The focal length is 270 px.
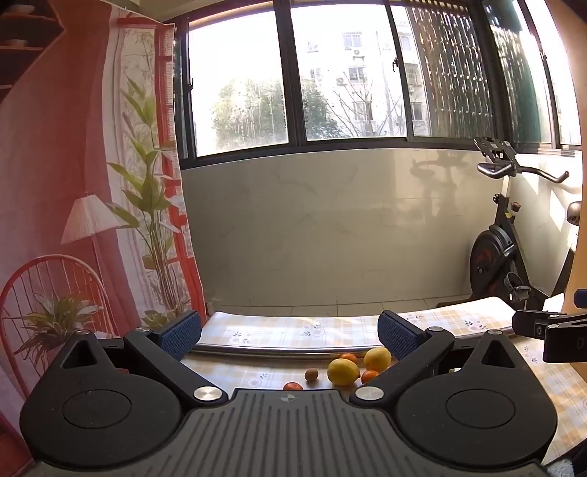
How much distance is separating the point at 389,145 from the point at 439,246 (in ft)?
2.356

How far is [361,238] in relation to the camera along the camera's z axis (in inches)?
65.23

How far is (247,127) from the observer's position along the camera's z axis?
172.0 cm

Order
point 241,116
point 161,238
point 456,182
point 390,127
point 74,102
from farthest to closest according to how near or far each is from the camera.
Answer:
1. point 241,116
2. point 390,127
3. point 456,182
4. point 161,238
5. point 74,102

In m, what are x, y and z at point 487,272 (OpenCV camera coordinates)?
(1.103, 0.135, 1.227)

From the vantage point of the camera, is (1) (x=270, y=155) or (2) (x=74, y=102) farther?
(1) (x=270, y=155)

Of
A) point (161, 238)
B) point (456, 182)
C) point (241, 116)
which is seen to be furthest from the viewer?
point (241, 116)

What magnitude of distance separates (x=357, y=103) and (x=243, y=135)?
2.606 ft

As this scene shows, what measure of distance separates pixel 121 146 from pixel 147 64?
1.300 feet

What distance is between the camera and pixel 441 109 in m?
1.530

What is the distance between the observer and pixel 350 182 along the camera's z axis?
61.97 inches

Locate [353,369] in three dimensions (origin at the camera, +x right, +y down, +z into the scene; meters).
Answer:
(0.126, 0.236, 0.486)

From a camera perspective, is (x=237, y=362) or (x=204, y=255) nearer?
(x=237, y=362)

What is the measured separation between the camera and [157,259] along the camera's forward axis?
98.5cm

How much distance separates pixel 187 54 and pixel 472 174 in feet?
7.120

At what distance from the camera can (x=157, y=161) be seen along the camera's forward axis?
968mm

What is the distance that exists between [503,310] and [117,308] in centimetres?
123.7

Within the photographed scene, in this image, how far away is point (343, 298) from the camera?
1780 mm

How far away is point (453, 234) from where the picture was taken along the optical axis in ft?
5.084

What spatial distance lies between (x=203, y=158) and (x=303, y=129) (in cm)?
70.8

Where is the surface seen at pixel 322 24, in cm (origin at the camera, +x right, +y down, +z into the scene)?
(23.2, -153.1, 141.3)

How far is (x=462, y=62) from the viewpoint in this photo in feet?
4.518

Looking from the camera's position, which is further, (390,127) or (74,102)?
(390,127)
